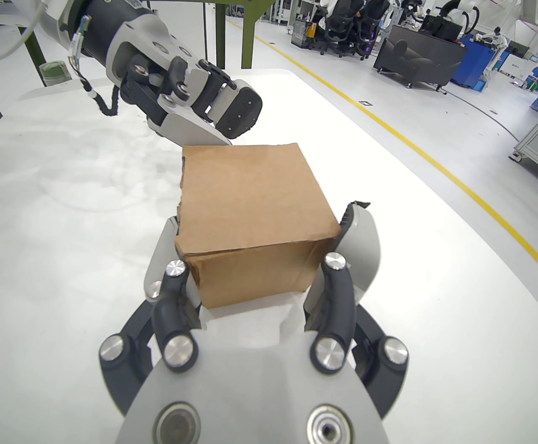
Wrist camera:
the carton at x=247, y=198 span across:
8.1 centimeters
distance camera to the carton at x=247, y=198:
11.1 centimeters
